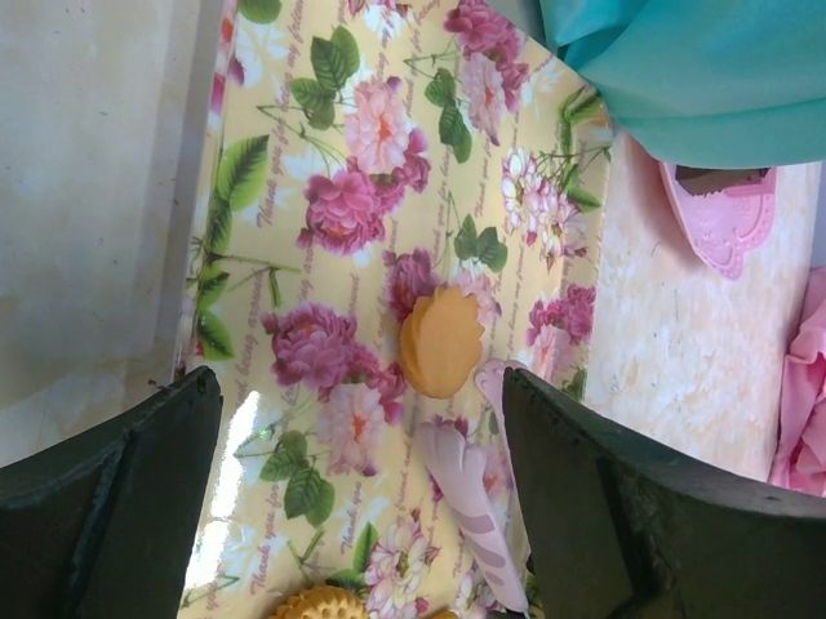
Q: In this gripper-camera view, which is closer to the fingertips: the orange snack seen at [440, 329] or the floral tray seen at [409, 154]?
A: The orange snack.
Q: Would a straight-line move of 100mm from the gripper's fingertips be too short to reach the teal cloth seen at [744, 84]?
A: Yep.
